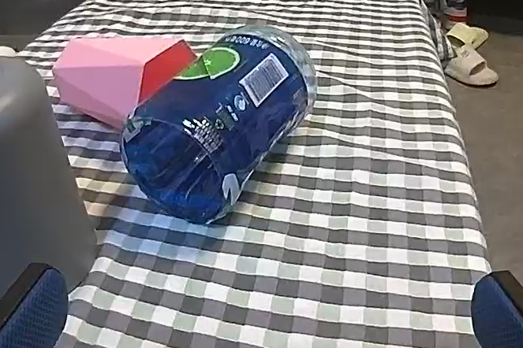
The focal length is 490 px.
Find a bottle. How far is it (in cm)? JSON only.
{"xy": [199, 135], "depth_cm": 21.2}
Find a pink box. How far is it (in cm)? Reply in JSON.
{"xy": [103, 79], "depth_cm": 28.5}
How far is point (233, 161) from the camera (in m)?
0.219
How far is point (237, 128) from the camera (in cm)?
22.7
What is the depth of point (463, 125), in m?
1.184
